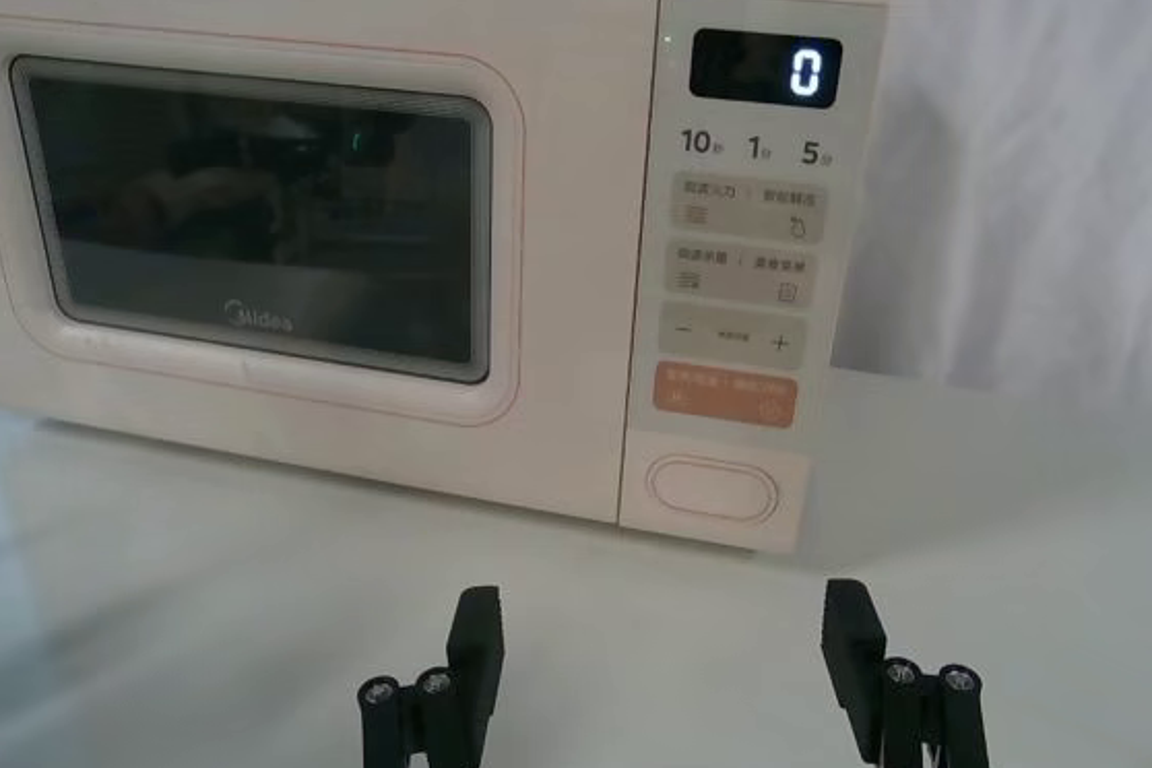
What's the distance from my viewpoint to the button near 717,490 (cm)? Roughly is fine. Spell it out.
=> thirty-six centimetres
What is the true length of the button near 717,490, not its size in pixels (cm)? Roughly is fine. Spell it out.
=> six centimetres
